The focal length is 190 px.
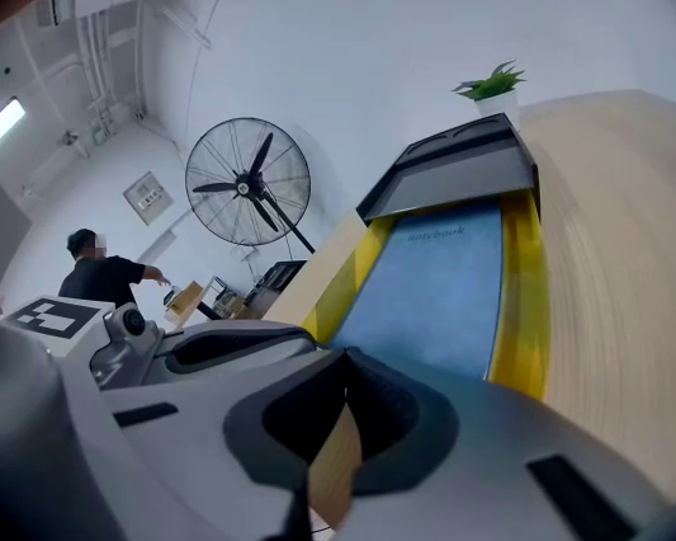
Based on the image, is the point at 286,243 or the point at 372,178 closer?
the point at 372,178

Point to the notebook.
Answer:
(439, 288)

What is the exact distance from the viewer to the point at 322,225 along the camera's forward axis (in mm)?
1513

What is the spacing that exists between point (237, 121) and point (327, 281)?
3.465 feet

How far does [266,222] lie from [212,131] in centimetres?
61.6

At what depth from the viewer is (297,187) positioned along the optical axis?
1070 millimetres

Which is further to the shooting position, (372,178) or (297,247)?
(297,247)

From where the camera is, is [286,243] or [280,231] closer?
[280,231]

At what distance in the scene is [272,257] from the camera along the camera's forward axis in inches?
107.53

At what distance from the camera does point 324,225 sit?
1.502 metres

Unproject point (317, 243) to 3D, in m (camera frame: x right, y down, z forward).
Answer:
(-0.190, -0.252, 1.766)

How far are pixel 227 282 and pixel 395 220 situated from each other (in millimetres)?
2762

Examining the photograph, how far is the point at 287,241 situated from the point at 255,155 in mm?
1232

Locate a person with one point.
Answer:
[104, 272]

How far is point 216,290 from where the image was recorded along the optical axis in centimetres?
236.1

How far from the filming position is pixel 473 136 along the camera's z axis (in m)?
0.200

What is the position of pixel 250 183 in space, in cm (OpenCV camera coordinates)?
(-50.1, -48.3, 97.4)

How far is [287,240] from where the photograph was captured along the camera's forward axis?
6.868 ft

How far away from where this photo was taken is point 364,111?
2.236ft
